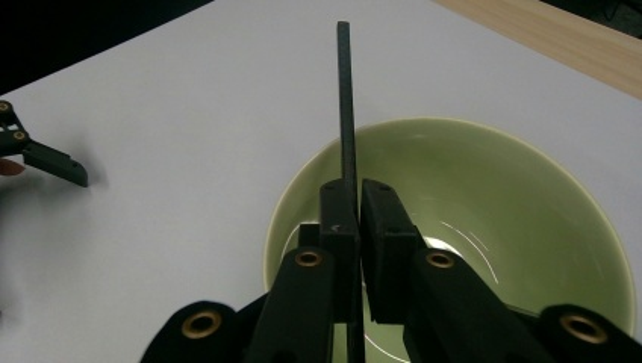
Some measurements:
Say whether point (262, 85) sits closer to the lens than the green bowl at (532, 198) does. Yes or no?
no
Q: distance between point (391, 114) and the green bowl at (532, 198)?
~12.9 centimetres
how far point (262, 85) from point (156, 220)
~14.1 centimetres
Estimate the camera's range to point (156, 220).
~22.4 centimetres
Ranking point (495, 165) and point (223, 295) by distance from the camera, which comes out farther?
point (223, 295)
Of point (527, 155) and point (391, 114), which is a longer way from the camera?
point (391, 114)
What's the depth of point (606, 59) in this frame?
~28.2 centimetres
